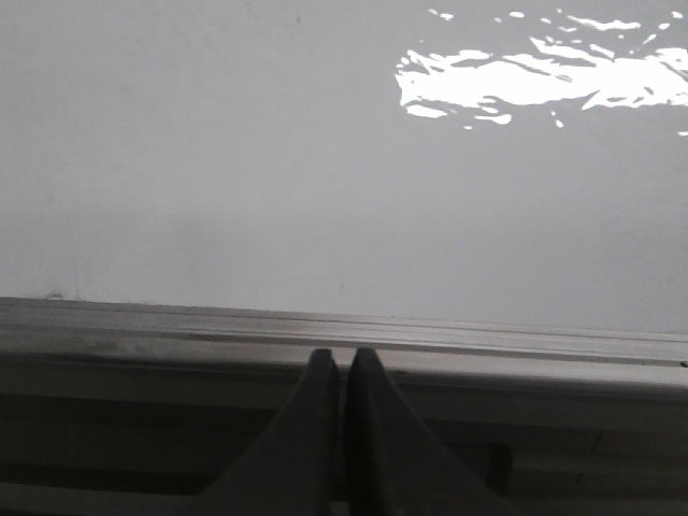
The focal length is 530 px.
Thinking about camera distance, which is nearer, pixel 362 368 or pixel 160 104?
pixel 362 368

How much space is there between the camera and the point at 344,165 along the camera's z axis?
0.20m

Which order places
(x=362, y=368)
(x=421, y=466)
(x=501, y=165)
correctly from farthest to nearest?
1. (x=501, y=165)
2. (x=362, y=368)
3. (x=421, y=466)

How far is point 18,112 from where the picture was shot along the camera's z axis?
206 mm

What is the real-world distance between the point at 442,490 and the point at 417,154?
14.6cm

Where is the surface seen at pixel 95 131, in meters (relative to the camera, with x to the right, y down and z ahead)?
(-0.095, -0.040, 0.204)

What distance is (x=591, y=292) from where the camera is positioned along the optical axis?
0.613ft

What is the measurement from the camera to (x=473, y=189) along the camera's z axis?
0.20 metres

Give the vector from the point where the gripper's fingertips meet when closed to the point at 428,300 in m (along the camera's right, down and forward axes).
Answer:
(0.030, -0.010, 0.073)

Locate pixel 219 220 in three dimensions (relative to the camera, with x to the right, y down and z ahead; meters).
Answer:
(-0.046, -0.006, 0.197)

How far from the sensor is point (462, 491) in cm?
6.6

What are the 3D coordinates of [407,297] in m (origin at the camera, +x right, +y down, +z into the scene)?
(0.023, 0.022, 0.190)

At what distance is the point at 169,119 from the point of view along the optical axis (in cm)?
20.4

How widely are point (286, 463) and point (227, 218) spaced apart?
13.5 cm

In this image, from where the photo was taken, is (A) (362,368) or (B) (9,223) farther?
(B) (9,223)

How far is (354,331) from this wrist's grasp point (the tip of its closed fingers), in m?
0.07

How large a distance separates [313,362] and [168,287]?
10.7cm

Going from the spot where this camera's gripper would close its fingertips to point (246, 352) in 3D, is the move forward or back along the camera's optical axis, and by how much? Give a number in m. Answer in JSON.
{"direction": "forward", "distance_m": 0.058}

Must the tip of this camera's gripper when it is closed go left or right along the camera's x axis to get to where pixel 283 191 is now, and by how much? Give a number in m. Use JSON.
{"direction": "left", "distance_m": 0.022}

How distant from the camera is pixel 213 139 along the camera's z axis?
0.662 feet

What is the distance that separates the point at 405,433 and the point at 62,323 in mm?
149

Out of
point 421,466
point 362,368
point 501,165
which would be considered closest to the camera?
point 421,466

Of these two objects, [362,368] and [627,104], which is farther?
[627,104]

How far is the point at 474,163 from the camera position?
0.20m

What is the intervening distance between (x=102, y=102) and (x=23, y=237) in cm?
5.8

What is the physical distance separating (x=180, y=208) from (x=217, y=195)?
0.048 ft

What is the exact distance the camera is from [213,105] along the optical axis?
20.4 cm
